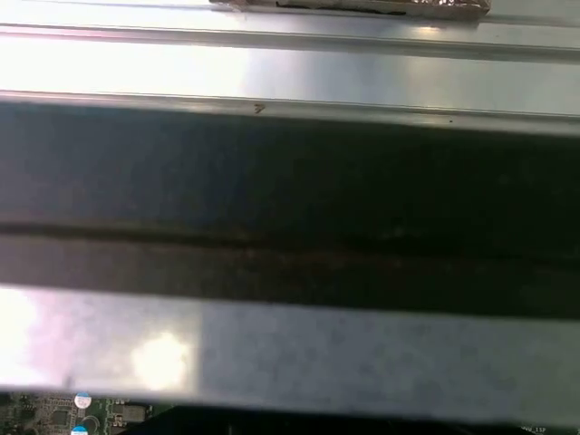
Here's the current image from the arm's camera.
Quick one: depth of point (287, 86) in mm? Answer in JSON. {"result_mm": 209}
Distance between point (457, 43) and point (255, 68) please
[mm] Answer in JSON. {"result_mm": 119}
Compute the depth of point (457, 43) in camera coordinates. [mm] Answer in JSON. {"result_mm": 208}
